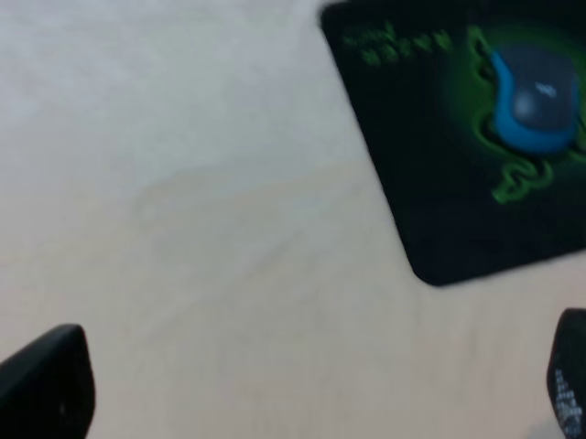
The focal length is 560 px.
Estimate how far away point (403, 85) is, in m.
0.430
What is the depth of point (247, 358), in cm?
34.0
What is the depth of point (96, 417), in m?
0.324
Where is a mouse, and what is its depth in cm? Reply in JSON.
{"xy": [537, 93], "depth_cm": 38.2}
